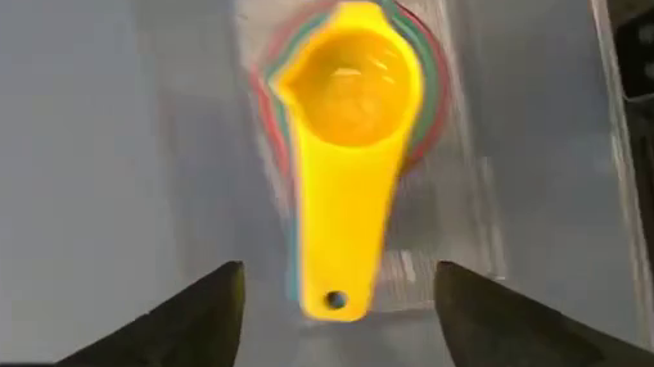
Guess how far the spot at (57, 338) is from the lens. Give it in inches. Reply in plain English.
From the lens, the spot at (57, 338) is about 9.5 inches away.
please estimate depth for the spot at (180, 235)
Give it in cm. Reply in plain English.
Looking through the camera, the spot at (180, 235) is about 23.8 centimeters away.
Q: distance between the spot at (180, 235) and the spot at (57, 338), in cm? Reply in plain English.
Straight-line distance, the spot at (180, 235) to the spot at (57, 338): 10.4 centimeters.
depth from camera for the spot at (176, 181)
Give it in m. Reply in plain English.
The z-distance from the camera to the spot at (176, 181) is 0.238 meters.
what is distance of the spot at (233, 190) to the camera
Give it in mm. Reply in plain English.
The spot at (233, 190) sits 237 millimeters from the camera.
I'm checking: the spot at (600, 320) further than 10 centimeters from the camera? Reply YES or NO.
YES
